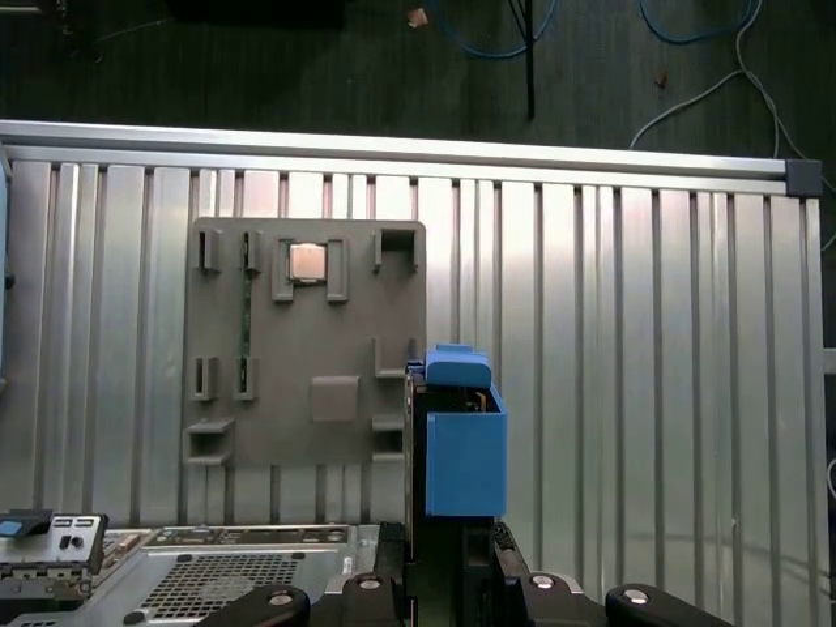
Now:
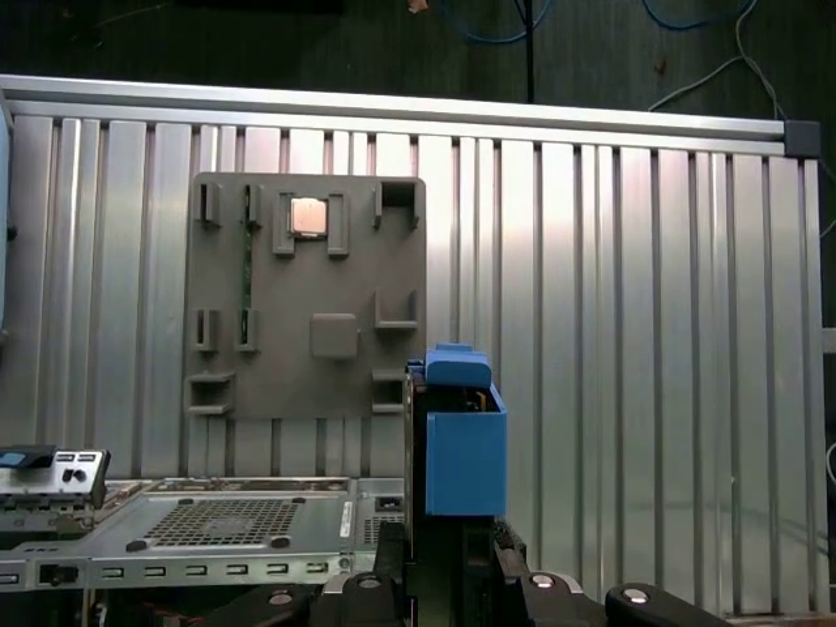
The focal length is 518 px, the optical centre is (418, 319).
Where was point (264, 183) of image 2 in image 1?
[263, 229]
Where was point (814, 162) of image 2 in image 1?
[815, 201]
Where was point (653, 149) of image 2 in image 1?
[654, 189]
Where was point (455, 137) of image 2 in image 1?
[455, 179]
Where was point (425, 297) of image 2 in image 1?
[425, 341]
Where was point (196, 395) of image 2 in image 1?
[195, 446]
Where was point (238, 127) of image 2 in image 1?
[237, 170]
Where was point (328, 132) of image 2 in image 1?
[327, 175]
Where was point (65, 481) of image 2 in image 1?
[63, 548]
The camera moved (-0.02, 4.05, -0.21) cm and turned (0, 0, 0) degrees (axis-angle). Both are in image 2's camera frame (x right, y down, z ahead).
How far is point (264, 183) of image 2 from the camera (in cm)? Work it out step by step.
In image 1: (263, 229)
Lens distortion: small
Corrected for the turn = (263, 229) rotated by (0, 0, 0) degrees = (263, 229)
Disparity in y = 229 - 183 = 46 px
Pixels from centre = 229 - 319 = -90 px
Depth = (focal length · move down - pixels from centre · move ahead) / disparity = (518 · 4.05 - (-90) · (-0.21)) / 46 = (2097.9 - 18.9) / 46 = 2079 / 46 = 45.2 cm
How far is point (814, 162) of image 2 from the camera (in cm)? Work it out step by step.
In image 1: (815, 201)
Lens distortion: small
Corrected for the turn = (815, 201) rotated by (0, 0, 0) degrees = (815, 201)
Disparity in y = 201 - 162 = 39 px
Pixels from centre = 201 - 319 = -118 px
Depth = (focal length · move down - pixels from centre · move ahead) / disparity = (518 · 4.05 - (-118) · (-0.21)) / 39 = (2097.9 - 24.78) / 39 = 2073.12 / 39 = 53.2 cm
